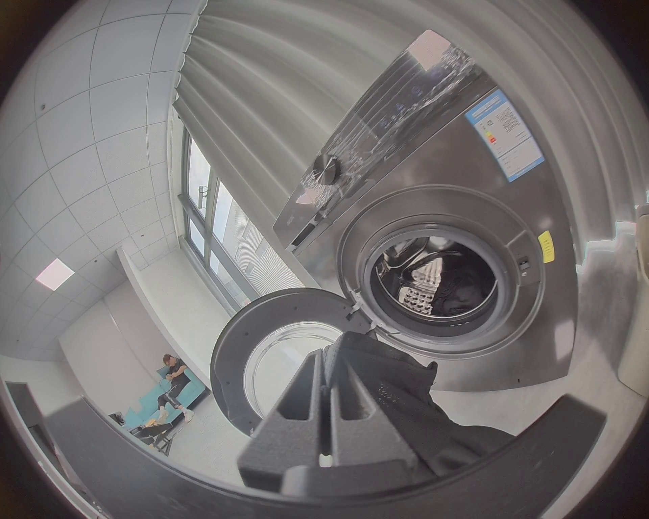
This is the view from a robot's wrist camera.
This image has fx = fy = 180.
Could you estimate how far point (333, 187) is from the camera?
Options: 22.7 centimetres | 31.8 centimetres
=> 31.8 centimetres
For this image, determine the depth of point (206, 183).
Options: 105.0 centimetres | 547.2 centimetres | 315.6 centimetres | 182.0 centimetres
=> 182.0 centimetres
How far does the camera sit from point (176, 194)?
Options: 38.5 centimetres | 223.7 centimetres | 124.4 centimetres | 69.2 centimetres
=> 223.7 centimetres
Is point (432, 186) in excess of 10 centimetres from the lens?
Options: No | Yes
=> Yes
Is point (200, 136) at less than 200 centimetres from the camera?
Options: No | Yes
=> Yes
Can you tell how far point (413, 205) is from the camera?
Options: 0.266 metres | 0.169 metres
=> 0.266 metres
